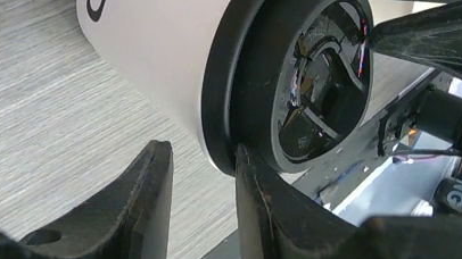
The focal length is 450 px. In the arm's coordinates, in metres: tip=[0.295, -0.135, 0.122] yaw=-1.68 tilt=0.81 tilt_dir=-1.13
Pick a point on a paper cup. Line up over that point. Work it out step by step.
Paper cup: at (171, 14)
Spot straight below the gripper: (201, 147)
Offset right in the picture ≈ 0.011 m, ignoring height (the point only appears left of the landing spot because of the viewpoint)
Offset up in the picture ≈ 0.037 m
Picture right, in the arm's axes = (cos(yaw), sin(yaw)) = (cos(-1.68), sin(-1.68)) = (-0.109, -0.994)
Picture up, in the arm's axes = (-sin(yaw), cos(yaw)) = (0.994, -0.109)
Move = offset right × picture right + offset up × picture up = 0.011 × (-0.109, -0.994) + 0.037 × (0.994, -0.109) = (0.036, -0.015) m
Goal = tip + move = (0.295, -0.135) + (0.036, -0.015) = (0.331, -0.150) m
Distance to move = √(0.036² + (-0.015)²) = 0.039 m
Already lined up (within 0.02 m)? 0.039 ≥ 0.02, so no
